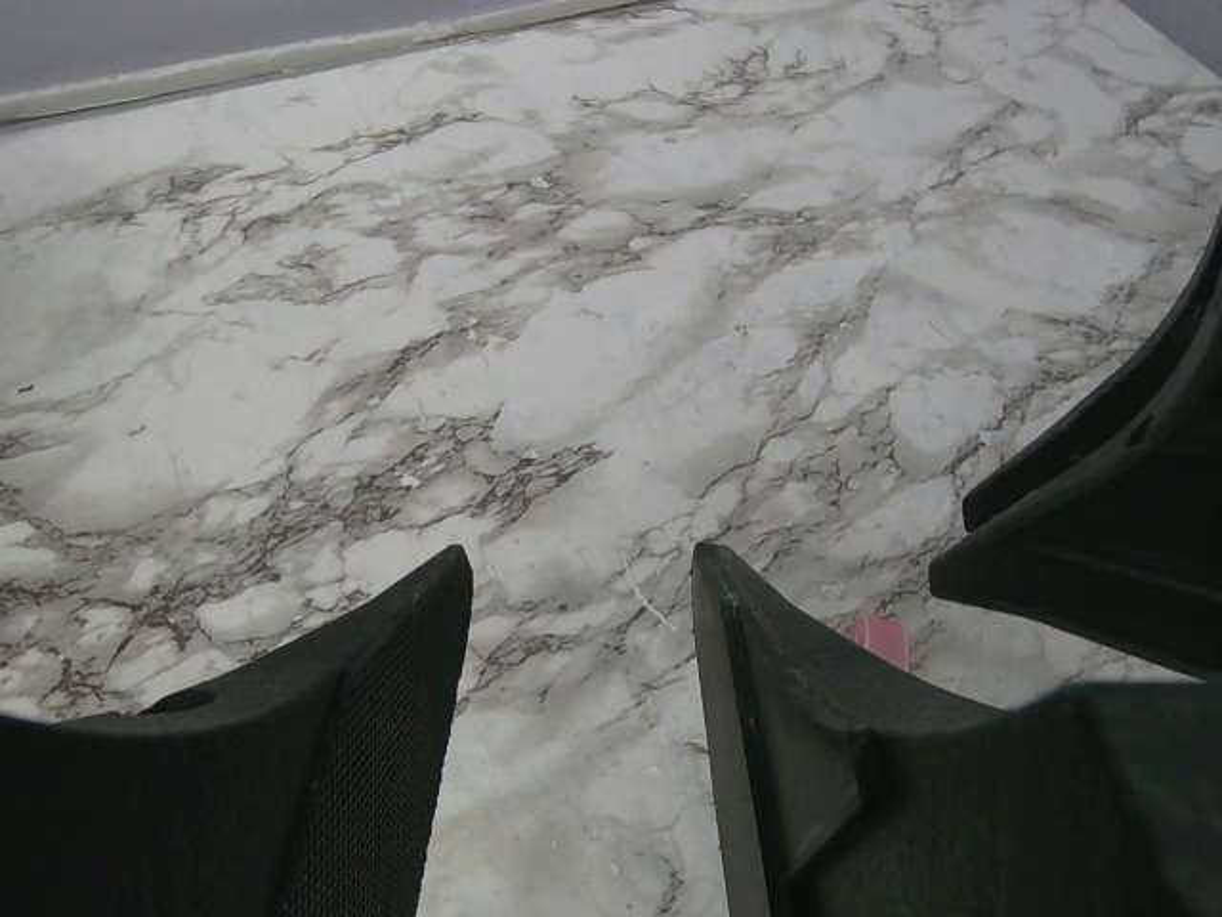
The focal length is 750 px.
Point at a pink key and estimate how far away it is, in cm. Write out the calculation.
Location: (881, 635)
Endpoints: (856, 621), (908, 650)
Apparent span = sqrt((908 - 856)**2 + (650 - 621)**2) = 60 px
Physical span ~ 2.4 cm
Distance from the camera = focal length * physical span / apparent span = 750 * 2.4 / 60 = 30.0 cm
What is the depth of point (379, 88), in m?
0.47
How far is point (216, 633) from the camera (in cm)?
29.5
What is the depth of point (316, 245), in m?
0.40
